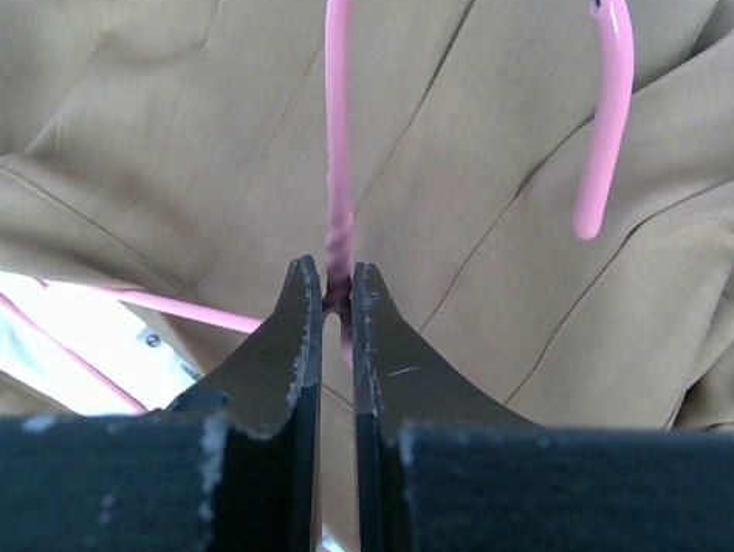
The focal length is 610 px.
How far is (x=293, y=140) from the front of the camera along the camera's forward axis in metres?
0.26

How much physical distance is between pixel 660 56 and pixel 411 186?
111 mm

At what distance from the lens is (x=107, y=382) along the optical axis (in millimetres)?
276

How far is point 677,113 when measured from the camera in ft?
0.80

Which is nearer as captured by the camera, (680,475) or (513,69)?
(680,475)

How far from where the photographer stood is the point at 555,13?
0.787 ft

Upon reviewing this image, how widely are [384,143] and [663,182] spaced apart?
112 millimetres

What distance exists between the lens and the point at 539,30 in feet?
0.79

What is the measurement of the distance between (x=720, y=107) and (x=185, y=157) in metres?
0.22

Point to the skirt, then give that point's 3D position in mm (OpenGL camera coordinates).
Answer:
[118,104], at (-106, 73, -252)

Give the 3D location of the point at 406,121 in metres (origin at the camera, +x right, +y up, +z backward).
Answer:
(0.017, 0.066, -0.259)

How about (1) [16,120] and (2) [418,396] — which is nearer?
(2) [418,396]

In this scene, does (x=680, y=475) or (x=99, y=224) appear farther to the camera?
(x=99, y=224)

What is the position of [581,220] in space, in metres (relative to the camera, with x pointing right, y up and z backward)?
(0.084, 0.022, -0.240)

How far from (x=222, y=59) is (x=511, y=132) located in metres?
0.13

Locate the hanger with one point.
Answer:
(338, 89)

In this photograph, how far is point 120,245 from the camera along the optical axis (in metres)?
0.25

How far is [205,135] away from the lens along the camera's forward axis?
0.863 feet

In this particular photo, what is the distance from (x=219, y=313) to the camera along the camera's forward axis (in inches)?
9.99
